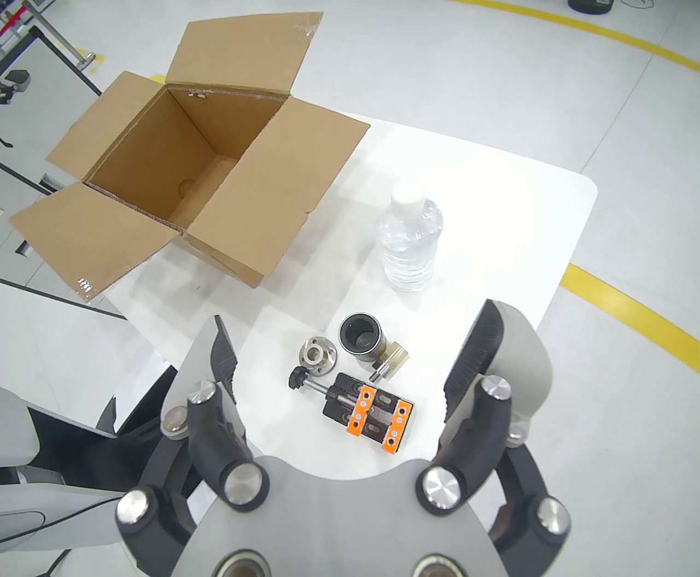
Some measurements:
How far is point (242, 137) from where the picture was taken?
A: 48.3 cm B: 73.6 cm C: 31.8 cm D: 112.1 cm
A: 48.3 cm
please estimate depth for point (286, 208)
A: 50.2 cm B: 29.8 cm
B: 29.8 cm
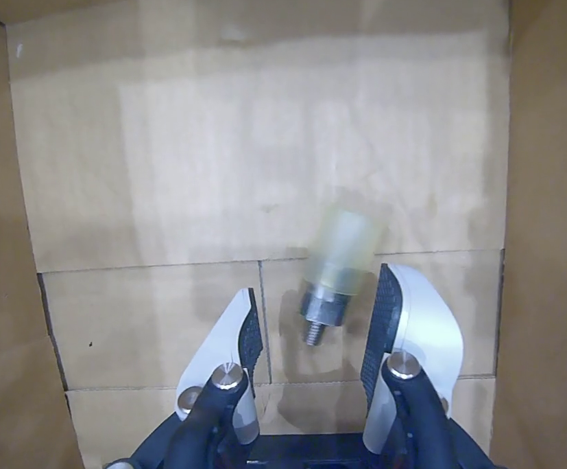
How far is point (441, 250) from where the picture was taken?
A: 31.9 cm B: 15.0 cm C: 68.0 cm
B: 15.0 cm
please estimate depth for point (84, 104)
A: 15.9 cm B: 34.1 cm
A: 15.9 cm
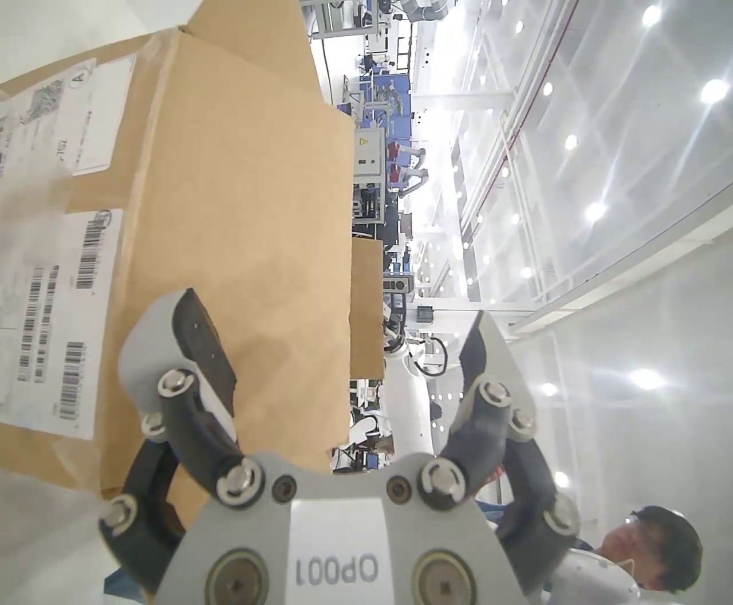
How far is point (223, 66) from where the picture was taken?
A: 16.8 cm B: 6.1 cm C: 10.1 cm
A: 16.8 cm
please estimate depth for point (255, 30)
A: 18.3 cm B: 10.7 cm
A: 18.3 cm
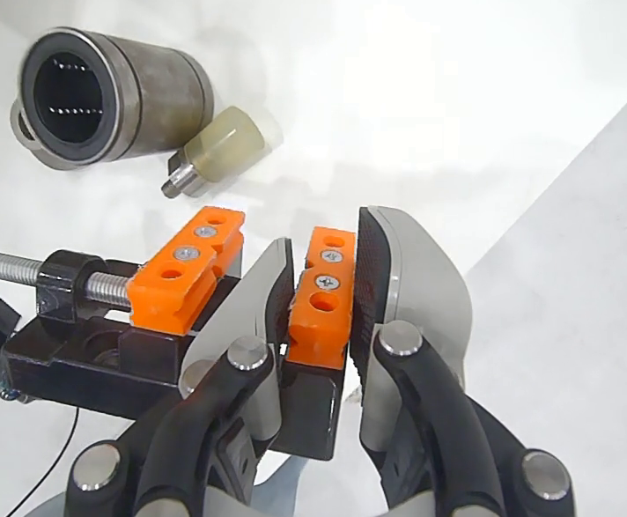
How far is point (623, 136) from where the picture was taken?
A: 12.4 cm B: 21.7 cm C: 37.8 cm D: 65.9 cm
D: 65.9 cm
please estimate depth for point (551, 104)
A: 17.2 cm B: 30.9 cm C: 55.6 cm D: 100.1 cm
A: 17.2 cm
